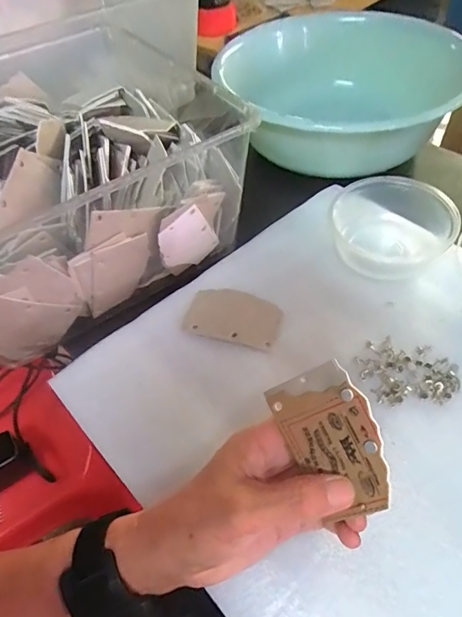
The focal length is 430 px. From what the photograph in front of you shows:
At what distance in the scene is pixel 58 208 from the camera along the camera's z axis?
298mm

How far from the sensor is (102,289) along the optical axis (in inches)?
15.21

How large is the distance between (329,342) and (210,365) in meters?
0.102

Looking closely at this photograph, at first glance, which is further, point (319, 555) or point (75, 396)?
point (75, 396)

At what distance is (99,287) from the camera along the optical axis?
38.1 cm

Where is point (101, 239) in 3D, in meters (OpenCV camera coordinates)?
(-0.102, -0.055, 0.347)

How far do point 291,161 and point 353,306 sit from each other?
211 mm

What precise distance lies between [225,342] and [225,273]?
81mm

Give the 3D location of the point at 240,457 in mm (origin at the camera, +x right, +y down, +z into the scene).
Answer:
(6, 88, 253)

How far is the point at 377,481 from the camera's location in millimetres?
233

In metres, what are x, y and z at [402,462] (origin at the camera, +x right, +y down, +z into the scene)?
(0.121, 0.109, 0.304)

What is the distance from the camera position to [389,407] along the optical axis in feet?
1.074

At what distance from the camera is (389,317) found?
1.254 feet

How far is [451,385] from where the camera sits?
335mm

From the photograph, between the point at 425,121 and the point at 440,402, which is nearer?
the point at 440,402

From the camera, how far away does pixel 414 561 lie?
0.875 feet

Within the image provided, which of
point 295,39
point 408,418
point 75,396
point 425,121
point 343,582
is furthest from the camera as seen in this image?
point 295,39

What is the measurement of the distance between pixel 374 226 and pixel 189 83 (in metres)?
0.348

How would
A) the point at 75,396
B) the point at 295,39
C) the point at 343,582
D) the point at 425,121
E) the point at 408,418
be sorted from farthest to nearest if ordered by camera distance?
the point at 295,39 → the point at 425,121 → the point at 75,396 → the point at 408,418 → the point at 343,582

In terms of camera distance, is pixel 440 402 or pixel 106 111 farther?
pixel 106 111

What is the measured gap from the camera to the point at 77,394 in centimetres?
35.8

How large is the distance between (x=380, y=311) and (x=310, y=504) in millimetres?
207

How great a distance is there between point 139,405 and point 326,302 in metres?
0.187
